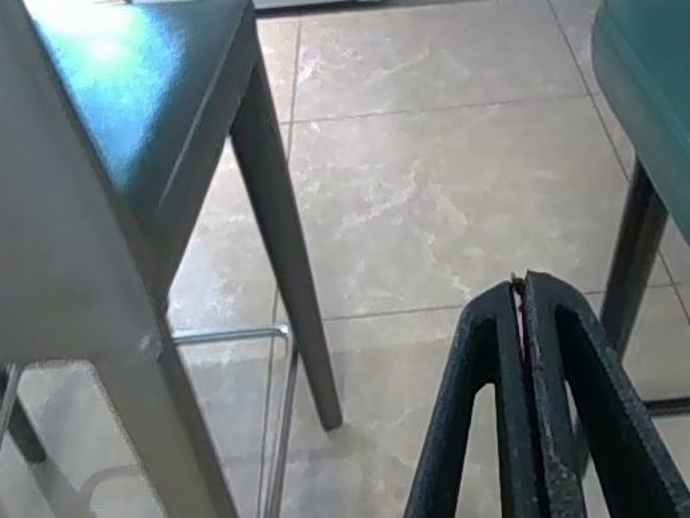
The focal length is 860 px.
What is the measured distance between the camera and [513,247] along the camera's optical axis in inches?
52.82

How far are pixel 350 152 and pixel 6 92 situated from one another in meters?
1.24

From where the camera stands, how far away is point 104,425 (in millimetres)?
1162

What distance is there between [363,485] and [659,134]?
650mm

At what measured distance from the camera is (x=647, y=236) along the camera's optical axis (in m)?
0.71

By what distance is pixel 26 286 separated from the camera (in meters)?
0.46

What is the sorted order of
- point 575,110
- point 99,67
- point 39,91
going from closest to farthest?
1. point 39,91
2. point 99,67
3. point 575,110

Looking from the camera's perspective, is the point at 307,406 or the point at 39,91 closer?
the point at 39,91

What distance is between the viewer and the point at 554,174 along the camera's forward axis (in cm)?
148.4

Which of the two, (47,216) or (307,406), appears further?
(307,406)

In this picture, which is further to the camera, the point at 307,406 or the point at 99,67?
the point at 307,406

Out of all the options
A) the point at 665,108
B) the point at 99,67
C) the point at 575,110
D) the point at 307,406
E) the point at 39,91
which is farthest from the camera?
the point at 575,110

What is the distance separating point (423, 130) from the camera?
1649 millimetres

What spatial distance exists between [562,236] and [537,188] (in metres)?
0.14

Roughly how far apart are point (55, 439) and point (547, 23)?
137.9cm

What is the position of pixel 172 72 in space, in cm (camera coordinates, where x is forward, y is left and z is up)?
(65.7, 12.2, 13.3)

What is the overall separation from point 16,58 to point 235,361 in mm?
866

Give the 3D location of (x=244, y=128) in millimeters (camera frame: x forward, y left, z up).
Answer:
(816, 88, 117)

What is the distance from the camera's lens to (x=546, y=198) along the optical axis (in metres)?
1.43

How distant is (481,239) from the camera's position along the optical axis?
1.37 metres

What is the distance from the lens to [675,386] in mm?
1072

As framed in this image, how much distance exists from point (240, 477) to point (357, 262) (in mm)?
424

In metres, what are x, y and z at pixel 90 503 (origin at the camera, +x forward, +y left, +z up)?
(1.062, 0.305, -0.299)
